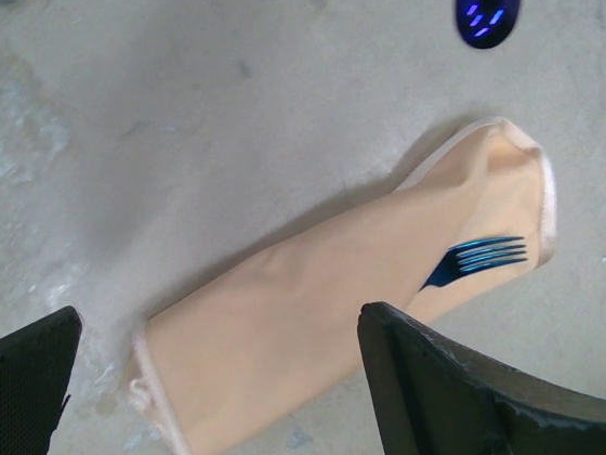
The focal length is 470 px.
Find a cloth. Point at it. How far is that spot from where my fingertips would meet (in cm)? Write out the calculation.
Where the fingertips would meet: pixel (226, 313), depth ≈ 14.8 cm
Cloth: pixel (248, 348), depth ≈ 26.2 cm
Forward = object depth − fingertip depth = 26.2 − 14.8 = 11.4 cm
Right of the fingertips ≈ 0.7 cm
Down from the fingertips ≈ 3.9 cm
Straight-line distance = √(forward² + right² + down²) = √(11.4² + 0.7² + 3.9²) = 12.1 cm
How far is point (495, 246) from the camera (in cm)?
28.6
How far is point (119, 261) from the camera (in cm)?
26.1
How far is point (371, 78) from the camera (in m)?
0.271
